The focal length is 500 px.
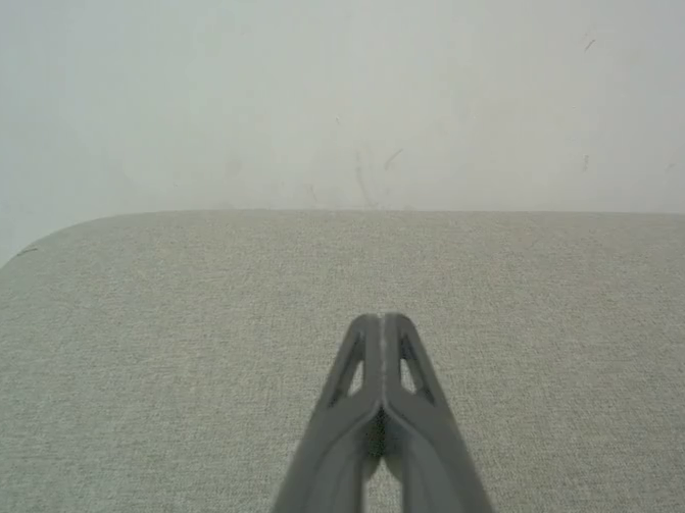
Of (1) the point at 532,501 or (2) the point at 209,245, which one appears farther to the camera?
(2) the point at 209,245

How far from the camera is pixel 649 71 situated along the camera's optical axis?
0.503 meters

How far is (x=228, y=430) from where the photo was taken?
0.242 metres

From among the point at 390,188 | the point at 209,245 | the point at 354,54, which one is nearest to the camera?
the point at 209,245

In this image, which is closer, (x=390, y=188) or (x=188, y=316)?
(x=188, y=316)

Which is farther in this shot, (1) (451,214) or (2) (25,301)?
(1) (451,214)

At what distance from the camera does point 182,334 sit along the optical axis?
30.5 centimetres

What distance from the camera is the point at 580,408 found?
0.747 feet

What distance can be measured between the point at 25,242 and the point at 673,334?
0.708 m

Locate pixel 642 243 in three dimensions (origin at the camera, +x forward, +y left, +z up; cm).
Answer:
(36.1, -22.8, 1.0)

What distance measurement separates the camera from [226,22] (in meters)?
0.500

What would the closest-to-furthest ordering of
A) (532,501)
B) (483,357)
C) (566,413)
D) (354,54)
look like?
(532,501) < (566,413) < (483,357) < (354,54)

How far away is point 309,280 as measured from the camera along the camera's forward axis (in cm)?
34.1

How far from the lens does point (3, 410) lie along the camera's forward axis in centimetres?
26.9

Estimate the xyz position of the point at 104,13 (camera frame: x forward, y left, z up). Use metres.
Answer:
(0.501, 0.227, 0.233)

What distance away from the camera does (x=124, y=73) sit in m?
0.535

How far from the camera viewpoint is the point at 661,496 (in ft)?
0.622

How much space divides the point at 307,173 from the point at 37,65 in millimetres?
290

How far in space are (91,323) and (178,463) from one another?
13.3cm

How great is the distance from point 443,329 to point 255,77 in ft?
1.199

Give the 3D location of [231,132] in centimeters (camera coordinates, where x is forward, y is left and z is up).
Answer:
(56.7, 12.1, 13.6)

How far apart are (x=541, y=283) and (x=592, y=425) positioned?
0.118m

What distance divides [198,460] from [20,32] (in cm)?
48.9
